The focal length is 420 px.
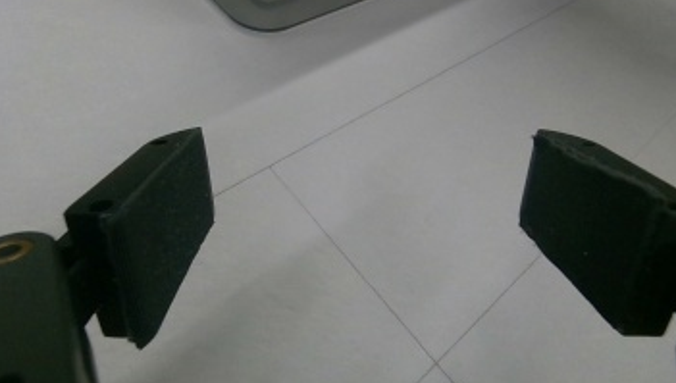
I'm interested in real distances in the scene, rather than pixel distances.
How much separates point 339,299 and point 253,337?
0.101 feet

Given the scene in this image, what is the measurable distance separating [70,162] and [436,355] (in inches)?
5.72

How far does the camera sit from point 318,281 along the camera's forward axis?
143 mm

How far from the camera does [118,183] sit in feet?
0.251

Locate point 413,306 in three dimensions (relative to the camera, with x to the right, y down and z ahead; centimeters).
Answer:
(2.6, 4.0, 14.5)

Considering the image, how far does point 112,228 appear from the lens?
0.068m

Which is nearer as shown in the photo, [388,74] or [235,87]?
[235,87]

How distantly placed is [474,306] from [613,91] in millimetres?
164

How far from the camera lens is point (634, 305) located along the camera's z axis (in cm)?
7.4

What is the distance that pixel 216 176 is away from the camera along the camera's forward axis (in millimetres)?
159

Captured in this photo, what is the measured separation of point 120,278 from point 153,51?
147 mm

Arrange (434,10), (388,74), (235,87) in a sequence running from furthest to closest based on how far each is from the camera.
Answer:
1. (434,10)
2. (388,74)
3. (235,87)

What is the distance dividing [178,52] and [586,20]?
0.812 feet

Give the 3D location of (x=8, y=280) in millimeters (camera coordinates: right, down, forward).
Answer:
(-49, 13, 61)

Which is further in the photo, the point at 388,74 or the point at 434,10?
the point at 434,10

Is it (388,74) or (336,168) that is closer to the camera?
(336,168)

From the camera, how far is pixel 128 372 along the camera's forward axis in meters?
0.119

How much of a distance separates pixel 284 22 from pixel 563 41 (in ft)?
0.543

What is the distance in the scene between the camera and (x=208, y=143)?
0.166m

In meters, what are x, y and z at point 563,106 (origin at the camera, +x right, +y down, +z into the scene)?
(0.117, -0.044, 0.215)

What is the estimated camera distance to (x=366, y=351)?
0.439 ft

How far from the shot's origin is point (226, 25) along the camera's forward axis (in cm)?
20.4

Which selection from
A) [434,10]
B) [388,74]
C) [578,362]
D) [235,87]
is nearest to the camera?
[578,362]
